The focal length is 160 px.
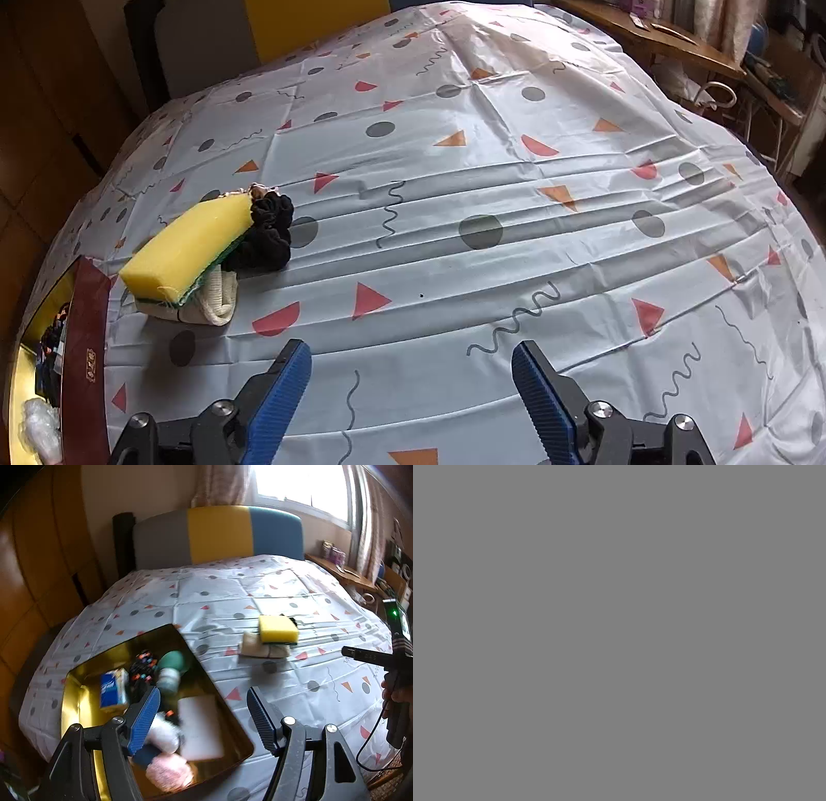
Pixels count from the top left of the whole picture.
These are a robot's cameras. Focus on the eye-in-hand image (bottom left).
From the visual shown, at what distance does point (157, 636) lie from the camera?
12.55 inches

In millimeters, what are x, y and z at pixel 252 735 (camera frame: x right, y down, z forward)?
(71, 130, 195)

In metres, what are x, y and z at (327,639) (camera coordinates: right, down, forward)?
(0.321, -0.016, 0.318)

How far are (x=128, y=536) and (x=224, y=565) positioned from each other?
71.6 cm

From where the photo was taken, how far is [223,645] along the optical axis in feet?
1.080

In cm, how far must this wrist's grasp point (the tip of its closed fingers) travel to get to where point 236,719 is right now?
7.5

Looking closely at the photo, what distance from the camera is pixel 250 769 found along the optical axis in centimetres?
15.8

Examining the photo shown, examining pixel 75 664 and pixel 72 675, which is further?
pixel 75 664

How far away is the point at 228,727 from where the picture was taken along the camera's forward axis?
0.203 m

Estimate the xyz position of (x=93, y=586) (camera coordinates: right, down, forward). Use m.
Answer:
(-0.911, -0.491, 1.025)

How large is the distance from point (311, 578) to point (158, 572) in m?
0.704

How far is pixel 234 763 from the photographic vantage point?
16.6 centimetres

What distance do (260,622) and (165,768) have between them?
290 millimetres

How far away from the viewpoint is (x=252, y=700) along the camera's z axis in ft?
0.335

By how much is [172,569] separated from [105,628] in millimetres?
494

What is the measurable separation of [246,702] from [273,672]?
0.271 ft

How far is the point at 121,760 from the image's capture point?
45mm

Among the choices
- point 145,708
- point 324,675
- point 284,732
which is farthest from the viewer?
point 324,675

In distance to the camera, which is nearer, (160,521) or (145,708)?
(145,708)

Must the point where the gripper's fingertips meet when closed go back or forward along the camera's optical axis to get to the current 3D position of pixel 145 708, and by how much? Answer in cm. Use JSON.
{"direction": "back", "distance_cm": 4.4}

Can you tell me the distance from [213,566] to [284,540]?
515 mm

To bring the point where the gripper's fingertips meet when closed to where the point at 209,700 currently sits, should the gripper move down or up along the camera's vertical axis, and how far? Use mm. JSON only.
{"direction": "down", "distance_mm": 46}

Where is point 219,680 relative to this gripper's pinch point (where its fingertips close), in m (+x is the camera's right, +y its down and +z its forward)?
(0.030, 0.026, 0.139)

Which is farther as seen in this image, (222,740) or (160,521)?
(160,521)

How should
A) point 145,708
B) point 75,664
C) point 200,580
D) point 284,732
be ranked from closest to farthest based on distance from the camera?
1. point 284,732
2. point 145,708
3. point 75,664
4. point 200,580

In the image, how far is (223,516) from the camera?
0.700 m

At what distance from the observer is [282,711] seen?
0.216m
